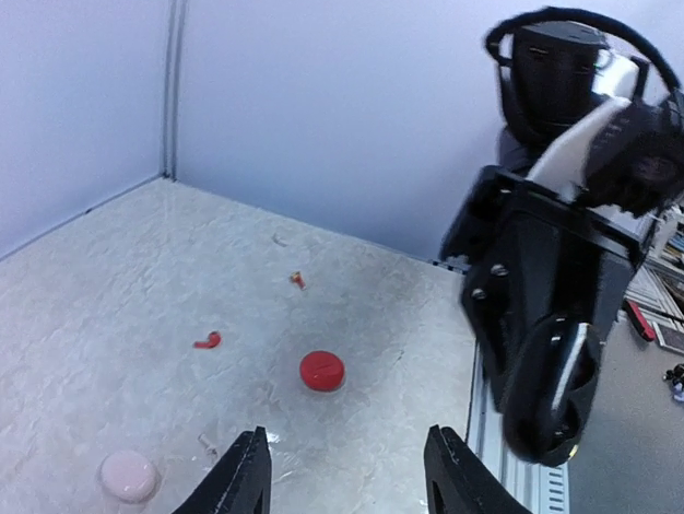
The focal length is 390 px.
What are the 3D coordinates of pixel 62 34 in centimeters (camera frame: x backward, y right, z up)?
(-44.8, -46.5, 36.9)

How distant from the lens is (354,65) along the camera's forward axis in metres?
0.633

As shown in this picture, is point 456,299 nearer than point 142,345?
No

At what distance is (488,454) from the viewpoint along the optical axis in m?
0.352

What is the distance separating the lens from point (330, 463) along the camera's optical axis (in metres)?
0.327

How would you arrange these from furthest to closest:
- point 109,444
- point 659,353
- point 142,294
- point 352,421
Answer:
point 659,353 > point 142,294 > point 352,421 > point 109,444

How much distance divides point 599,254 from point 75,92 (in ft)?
2.494

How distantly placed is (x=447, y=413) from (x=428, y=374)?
2.40 inches

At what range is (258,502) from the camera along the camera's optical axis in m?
0.087

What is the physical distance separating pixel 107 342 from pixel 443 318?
451 mm

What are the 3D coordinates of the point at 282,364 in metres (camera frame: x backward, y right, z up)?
(-0.423, -0.067, -0.122)

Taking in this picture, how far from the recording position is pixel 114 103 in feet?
2.066

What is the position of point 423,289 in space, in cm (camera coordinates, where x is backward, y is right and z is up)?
(-60.5, 12.9, -5.1)

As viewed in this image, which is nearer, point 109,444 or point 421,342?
point 109,444

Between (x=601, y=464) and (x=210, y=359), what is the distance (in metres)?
0.481

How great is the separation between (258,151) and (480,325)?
2.291 feet

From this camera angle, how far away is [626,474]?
327 millimetres

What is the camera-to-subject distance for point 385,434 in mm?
365

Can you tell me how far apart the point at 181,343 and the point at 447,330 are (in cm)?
35.2

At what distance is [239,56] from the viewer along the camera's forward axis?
0.688 meters

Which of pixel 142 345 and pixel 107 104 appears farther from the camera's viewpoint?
pixel 107 104

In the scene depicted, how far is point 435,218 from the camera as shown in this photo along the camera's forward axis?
0.718 meters

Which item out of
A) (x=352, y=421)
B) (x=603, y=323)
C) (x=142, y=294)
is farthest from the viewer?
(x=142, y=294)
